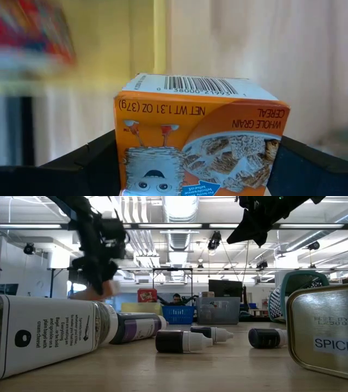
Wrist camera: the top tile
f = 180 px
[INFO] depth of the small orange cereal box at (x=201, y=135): 7 cm
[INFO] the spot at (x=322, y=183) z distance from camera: 6 cm
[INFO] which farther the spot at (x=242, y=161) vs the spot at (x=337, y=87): the spot at (x=337, y=87)
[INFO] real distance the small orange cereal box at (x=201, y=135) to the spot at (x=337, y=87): 19 cm
